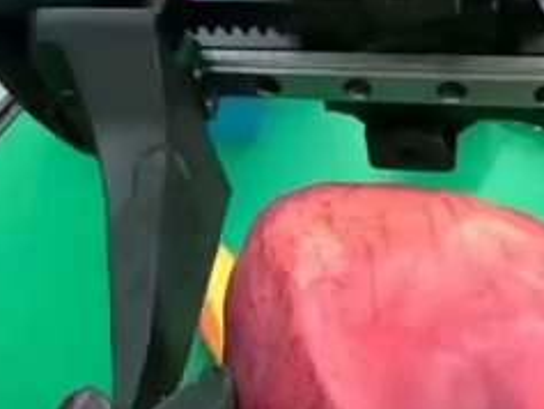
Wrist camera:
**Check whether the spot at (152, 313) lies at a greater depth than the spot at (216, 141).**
nope

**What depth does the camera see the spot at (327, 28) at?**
Around 16.0 cm.

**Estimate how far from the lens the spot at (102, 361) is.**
I'd say 47.4 cm.

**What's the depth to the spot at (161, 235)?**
Estimated at 14.3 cm.

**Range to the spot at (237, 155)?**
Roughly 63.2 cm from the viewpoint.

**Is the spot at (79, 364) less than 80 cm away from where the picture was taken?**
yep

